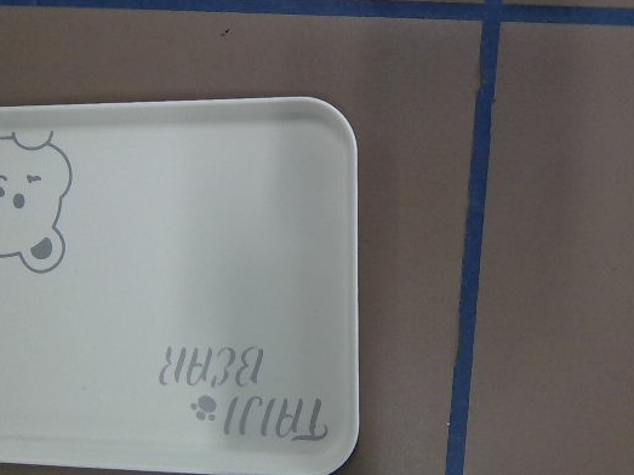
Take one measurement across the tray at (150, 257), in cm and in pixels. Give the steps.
Actual size ≈ 22.5 cm
Edge pixels: (151, 103), (151, 469)
Apparent size = 469 − 103 = 366 px
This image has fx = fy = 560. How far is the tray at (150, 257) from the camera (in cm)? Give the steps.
Distance = focal length × actual size / apparent size = 560 × 22.5 / 366 = 34.4 cm
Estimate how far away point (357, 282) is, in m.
0.330
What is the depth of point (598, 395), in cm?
31.7
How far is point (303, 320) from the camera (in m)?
0.336
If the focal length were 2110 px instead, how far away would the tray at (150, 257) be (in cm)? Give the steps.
Distance = focal length × actual size / apparent size = 2110 × 22.5 / 366 = 129.7 cm
